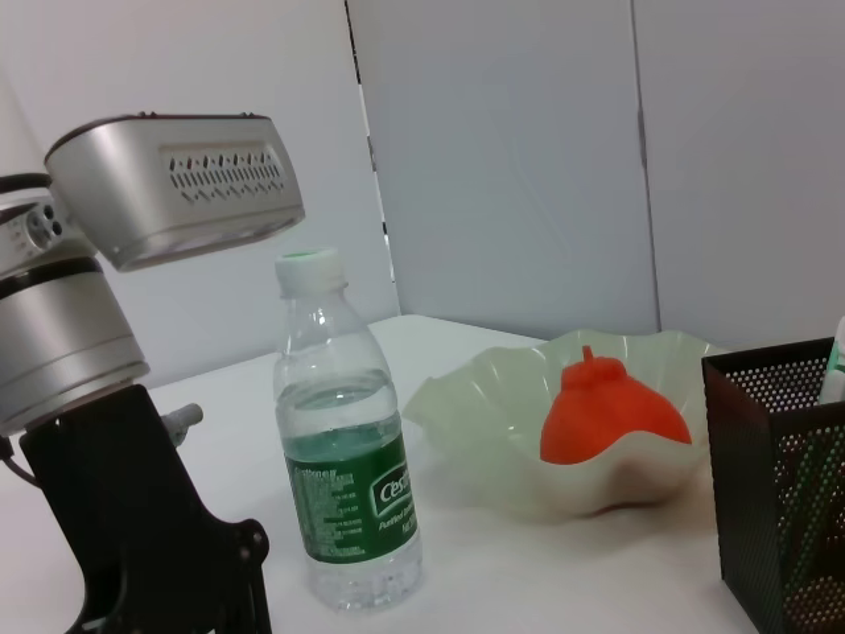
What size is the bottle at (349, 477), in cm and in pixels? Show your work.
True size: about 17.7 cm
Edge pixels: (306, 253), (375, 606)
Size in the image = sqrt((375 - 306)^2 + (606 - 253)^2) = 360 px
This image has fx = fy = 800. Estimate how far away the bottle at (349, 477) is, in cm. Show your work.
Depth = focal length * true size / size in the image = 800 * 17.7 / 360 = 39.3 cm
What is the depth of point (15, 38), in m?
0.759
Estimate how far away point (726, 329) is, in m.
0.647
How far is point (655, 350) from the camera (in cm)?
56.4
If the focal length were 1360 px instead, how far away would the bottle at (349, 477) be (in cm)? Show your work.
Depth = focal length * true size / size in the image = 1360 * 17.7 / 360 = 66.9 cm
